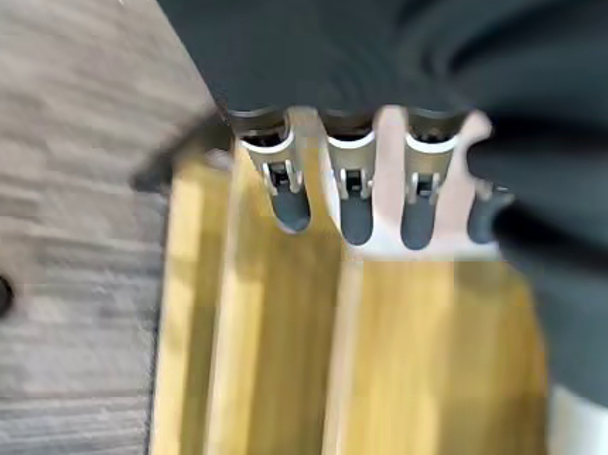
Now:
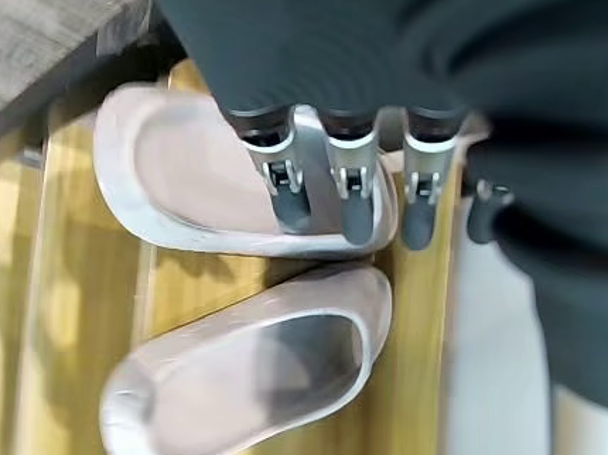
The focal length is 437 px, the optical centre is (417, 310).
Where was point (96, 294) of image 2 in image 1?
[278, 288]
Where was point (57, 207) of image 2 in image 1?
[246, 206]
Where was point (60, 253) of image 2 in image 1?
[248, 250]
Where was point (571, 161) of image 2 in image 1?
on the gripper
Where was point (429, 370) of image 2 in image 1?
hidden
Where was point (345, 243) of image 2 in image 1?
hidden
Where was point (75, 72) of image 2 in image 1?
hidden
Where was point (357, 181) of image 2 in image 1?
on the gripper
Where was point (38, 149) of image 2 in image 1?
[231, 151]
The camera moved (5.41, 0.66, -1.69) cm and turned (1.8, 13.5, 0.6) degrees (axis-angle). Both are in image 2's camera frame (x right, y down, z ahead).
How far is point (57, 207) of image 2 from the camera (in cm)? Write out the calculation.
In image 1: (246, 206)
Lens distortion: small
With the camera's turn undone = (246, 206) rotated by (-1.8, -13.5, -0.6) degrees = (113, 210)
Disparity in x = 113 − 57 = 56 px
Pixels from centre = 113 − 417 = -304 px
Depth = (focal length × move right − pixels from centre × move ahead) ÷ disparity = (437 × 5.41 − (-304) × (-1.69)) ÷ 56 = (2364.17 − 513.76) ÷ 56 = 1850.41 ÷ 56 = 33.0 cm
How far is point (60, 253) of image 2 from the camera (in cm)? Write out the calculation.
In image 1: (248, 250)
Lens distortion: small
With the camera's turn undone = (248, 250) rotated by (-1.8, -13.5, -0.6) degrees = (115, 260)
Disparity in x = 115 − 60 = 55 px
Pixels from centre = 115 − 417 = -302 px
Depth = (focal length × move right − pixels from centre × move ahead) ÷ disparity = (437 × 5.41 − (-302) × (-1.69)) ÷ 55 = (2364.17 − 510.38) ÷ 55 = 1853.79 ÷ 55 = 33.7 cm
